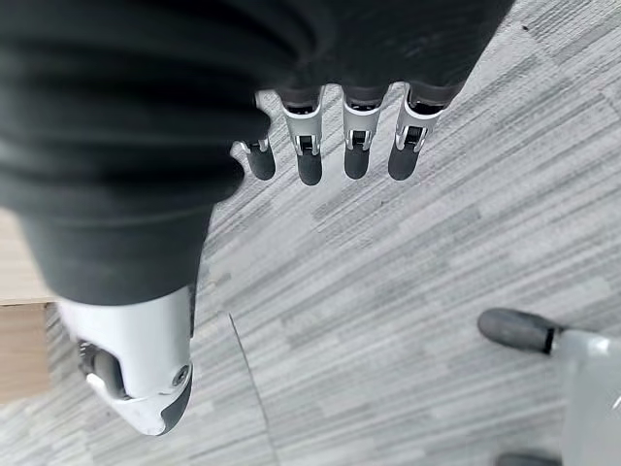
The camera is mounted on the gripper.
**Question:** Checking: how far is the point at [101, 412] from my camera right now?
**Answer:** Close to 118.4 centimetres.

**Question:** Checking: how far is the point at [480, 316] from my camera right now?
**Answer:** Close to 54.3 centimetres.

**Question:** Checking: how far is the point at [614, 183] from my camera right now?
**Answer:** Close to 45.2 centimetres.

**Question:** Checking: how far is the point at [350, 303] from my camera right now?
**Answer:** Close to 67.6 centimetres.

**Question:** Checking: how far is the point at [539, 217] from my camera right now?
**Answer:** Close to 50.0 centimetres.

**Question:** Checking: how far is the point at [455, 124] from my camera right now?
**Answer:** Close to 56.9 centimetres.

